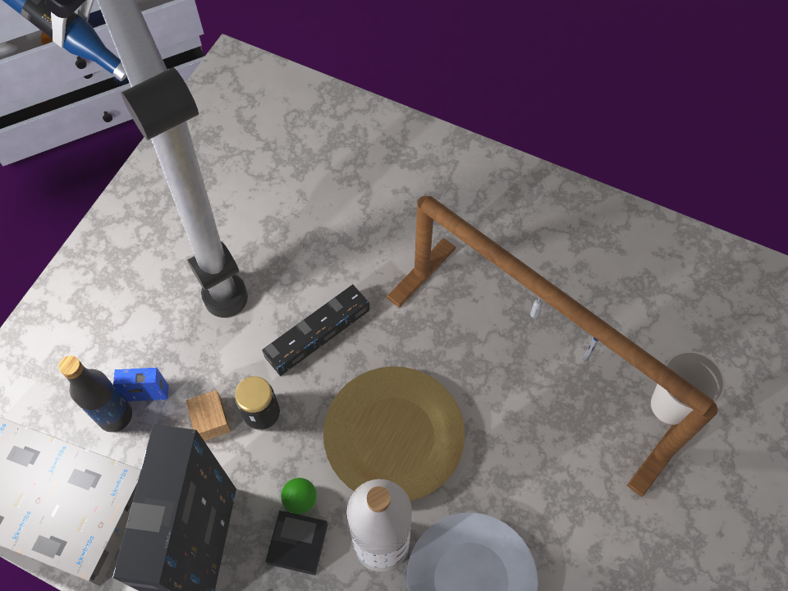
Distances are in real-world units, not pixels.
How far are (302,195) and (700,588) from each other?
972 mm

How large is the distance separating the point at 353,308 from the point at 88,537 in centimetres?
56.2

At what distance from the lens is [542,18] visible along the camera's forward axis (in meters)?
2.934

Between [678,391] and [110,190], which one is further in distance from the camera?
[110,190]

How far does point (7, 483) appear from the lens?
1371 mm

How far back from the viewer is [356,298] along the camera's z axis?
1.535m

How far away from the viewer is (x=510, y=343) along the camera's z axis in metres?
1.536

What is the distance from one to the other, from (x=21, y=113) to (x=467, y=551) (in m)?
1.945

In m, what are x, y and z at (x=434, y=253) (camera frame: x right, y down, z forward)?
(0.075, -0.078, 1.602)

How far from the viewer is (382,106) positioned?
69.50 inches

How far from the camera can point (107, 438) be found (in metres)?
1.460

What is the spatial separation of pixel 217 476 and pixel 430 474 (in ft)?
1.143

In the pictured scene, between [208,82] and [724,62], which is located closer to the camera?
[208,82]

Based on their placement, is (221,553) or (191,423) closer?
(221,553)

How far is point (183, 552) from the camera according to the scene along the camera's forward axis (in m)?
1.141

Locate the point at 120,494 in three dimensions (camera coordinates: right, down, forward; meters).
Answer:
(-0.429, 0.312, 1.363)

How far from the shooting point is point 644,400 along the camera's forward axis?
4.885ft

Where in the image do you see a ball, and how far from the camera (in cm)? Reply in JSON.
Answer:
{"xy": [299, 496], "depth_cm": 136.1}

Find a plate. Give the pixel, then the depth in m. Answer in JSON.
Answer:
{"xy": [394, 431], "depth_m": 1.461}
